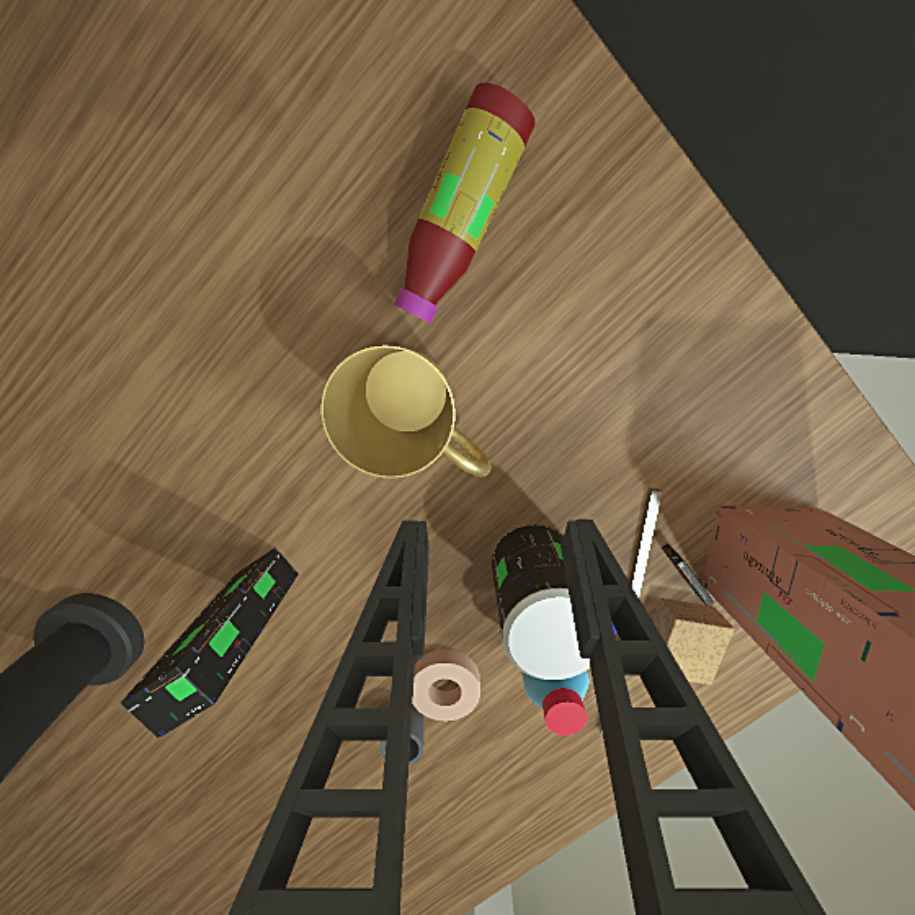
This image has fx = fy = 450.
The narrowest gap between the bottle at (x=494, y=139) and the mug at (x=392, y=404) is 2.2cm.
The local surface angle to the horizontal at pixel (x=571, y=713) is 1°.
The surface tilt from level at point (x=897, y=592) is 90°.
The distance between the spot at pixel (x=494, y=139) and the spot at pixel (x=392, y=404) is 19.4cm.
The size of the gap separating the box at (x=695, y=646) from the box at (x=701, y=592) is 1.6cm.
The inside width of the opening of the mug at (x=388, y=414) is 7.9cm.
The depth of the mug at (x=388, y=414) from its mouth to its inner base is 9.6cm.
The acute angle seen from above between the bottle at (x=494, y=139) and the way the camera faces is 26°.
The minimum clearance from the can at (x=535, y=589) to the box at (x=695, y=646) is 9.1cm.
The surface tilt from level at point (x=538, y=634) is 0°.
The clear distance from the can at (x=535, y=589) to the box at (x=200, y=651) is 17.8cm.
